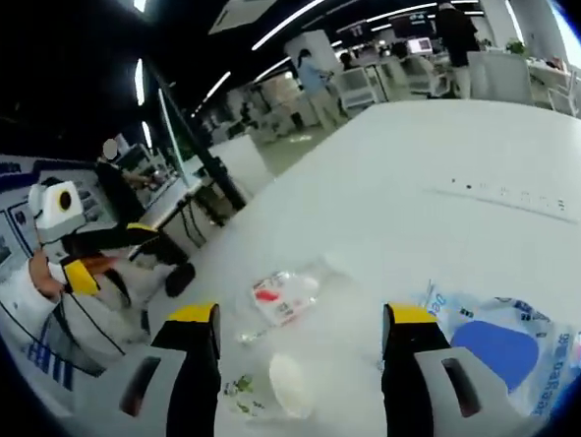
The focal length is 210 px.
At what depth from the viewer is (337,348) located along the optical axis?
193mm

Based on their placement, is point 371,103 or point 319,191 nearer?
point 319,191

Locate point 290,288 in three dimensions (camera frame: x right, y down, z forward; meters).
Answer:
(0.000, 0.081, 0.229)

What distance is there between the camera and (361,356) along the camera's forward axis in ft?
0.569

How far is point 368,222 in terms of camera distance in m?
0.320

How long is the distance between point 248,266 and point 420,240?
29.6 centimetres

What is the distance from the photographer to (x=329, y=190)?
1.464ft

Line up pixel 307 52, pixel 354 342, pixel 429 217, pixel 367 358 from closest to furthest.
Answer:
pixel 367 358 → pixel 354 342 → pixel 429 217 → pixel 307 52

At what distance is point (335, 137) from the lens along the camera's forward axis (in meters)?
0.698

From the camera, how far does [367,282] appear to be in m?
0.242

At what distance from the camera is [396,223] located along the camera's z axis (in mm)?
287

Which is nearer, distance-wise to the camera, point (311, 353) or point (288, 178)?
point (311, 353)

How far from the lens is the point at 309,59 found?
8.649 ft

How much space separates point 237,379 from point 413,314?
246 mm

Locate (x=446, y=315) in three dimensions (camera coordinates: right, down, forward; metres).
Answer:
(0.155, 0.099, 0.148)

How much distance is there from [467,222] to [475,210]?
32 millimetres

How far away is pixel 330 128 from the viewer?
3.362 metres

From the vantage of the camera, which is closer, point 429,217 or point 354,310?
point 354,310

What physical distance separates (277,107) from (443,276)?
5.162 metres

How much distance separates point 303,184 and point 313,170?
66 millimetres

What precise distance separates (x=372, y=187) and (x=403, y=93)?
3513mm

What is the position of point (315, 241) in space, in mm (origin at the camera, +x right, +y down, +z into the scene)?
(41, 39, 348)

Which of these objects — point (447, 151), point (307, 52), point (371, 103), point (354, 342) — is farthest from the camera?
point (307, 52)
